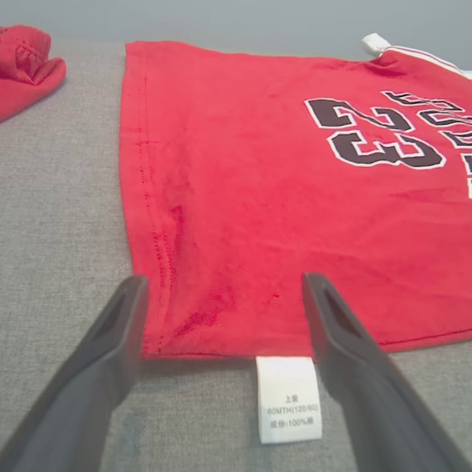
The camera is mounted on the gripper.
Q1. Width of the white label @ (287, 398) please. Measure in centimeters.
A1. The breadth of the white label @ (287, 398) is about 2.5 cm.

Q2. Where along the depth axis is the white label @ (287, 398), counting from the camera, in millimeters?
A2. Along the camera's viewing axis, the white label @ (287, 398) is 153 mm out.

